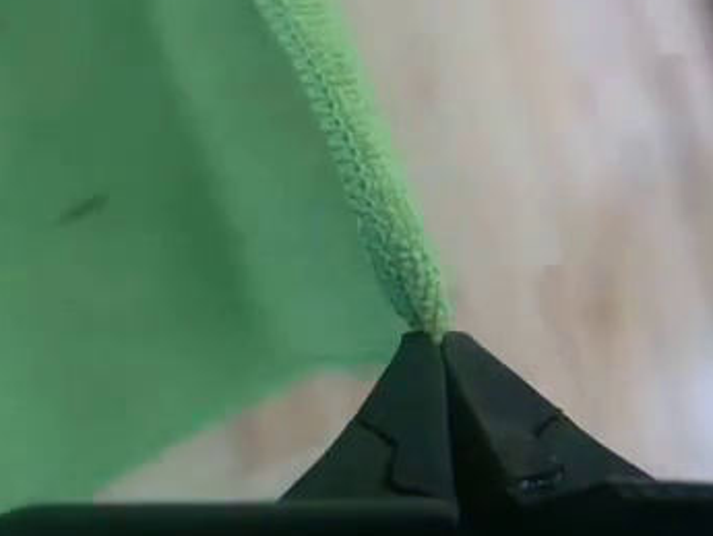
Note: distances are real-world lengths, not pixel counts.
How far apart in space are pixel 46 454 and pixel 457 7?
0.786 ft

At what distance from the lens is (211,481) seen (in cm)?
20.1

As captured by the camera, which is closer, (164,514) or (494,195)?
(164,514)

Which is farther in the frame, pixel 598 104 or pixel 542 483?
pixel 598 104

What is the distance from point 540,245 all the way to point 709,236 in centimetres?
14.7

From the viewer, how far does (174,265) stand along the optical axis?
200mm

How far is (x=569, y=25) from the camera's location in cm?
34.1

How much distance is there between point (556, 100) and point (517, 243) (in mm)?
83

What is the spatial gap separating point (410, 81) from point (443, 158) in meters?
0.034

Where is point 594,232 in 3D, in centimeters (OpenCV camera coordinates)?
(11.6, -1.7, 32.5)

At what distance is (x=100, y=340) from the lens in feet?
0.614

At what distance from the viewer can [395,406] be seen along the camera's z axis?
0.078 metres

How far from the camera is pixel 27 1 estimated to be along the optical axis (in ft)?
0.613

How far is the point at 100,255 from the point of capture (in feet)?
0.621

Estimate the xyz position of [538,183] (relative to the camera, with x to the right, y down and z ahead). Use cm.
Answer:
(8.4, -3.9, 30.7)

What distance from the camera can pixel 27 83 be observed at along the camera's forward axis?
0.184m

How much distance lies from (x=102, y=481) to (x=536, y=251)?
0.199 meters

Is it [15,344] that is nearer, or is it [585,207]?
[15,344]

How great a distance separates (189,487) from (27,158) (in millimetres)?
103

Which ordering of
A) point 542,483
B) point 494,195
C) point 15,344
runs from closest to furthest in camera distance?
point 542,483 → point 15,344 → point 494,195

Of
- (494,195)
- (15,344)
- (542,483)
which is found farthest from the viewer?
(494,195)

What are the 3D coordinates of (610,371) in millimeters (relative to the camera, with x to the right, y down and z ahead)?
(119, 48, 315)

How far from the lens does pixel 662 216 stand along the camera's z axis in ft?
1.179
